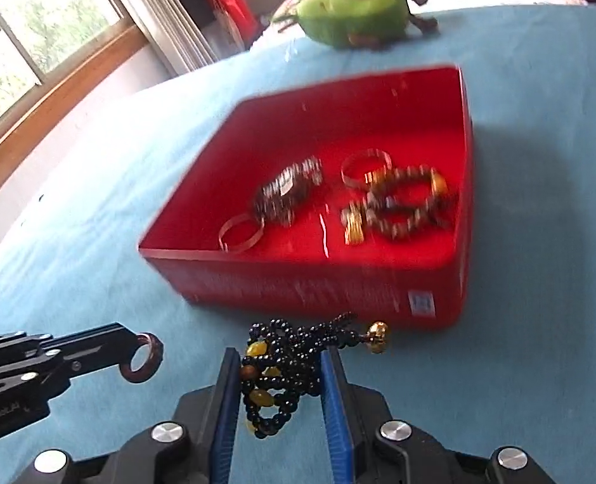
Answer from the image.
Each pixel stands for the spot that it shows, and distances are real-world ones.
**Question:** Calculate the distance from the point at (274, 264) to the point at (183, 38).
**Answer:** Approximately 212.2 cm.

**Question:** is the camera less than 400 cm away from the point at (183, 38)
**Answer:** yes

**Question:** How far away from the viewer does the point at (529, 63) sit?
**Answer:** 38.4 cm.

**Question:** Let me know the depth of the point at (274, 264).
**Answer:** Estimated at 24.3 cm.

